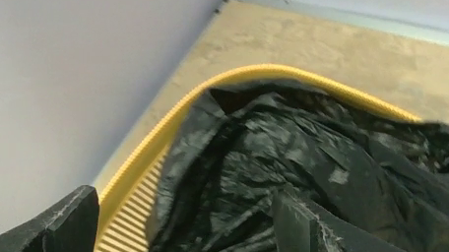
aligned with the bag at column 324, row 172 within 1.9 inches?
No
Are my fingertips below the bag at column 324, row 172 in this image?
Yes.
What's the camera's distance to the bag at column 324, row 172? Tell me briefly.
In camera coordinates, the bag at column 324, row 172 has a depth of 8 inches.
